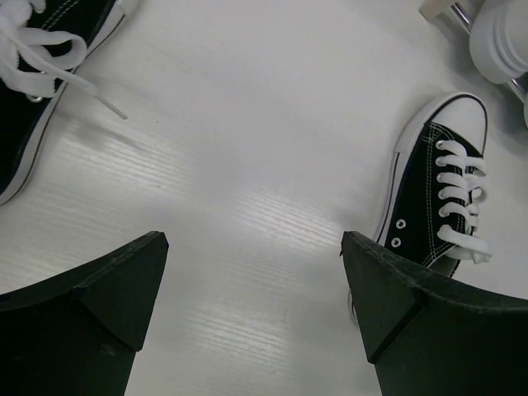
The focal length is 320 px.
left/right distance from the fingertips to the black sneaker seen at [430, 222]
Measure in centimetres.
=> right: 14.9 cm
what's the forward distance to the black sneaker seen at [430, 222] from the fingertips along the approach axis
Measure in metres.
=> around 0.081 m
